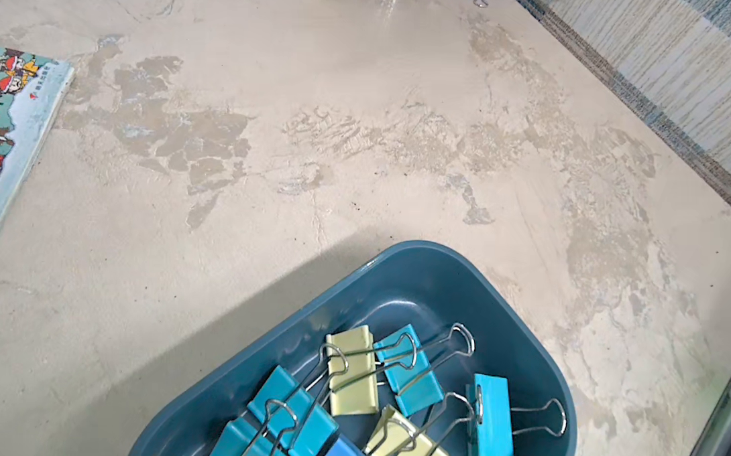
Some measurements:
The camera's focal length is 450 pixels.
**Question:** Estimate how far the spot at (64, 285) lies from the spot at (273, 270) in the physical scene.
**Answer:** The Euclidean distance from the spot at (273, 270) to the spot at (64, 285) measures 5.2 in.

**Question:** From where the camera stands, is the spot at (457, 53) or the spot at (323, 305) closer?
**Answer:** Comparing how far the spot at (457, 53) and the spot at (323, 305) are from the camera, the nearer is the spot at (323, 305).

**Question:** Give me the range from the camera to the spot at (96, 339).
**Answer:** Looking through the camera, the spot at (96, 339) is about 11.3 in away.

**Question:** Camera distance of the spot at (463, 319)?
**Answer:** The image puts the spot at (463, 319) at a depth of 13.1 in.

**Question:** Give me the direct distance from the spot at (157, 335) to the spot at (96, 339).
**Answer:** The spot at (157, 335) and the spot at (96, 339) are 1.3 in apart.

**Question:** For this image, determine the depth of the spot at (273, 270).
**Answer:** The camera's distance to the spot at (273, 270) comes out to 13.4 in.

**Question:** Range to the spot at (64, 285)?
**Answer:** The spot at (64, 285) sits 11.7 in from the camera.

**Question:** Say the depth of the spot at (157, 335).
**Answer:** The camera's distance to the spot at (157, 335) comes out to 11.7 in.

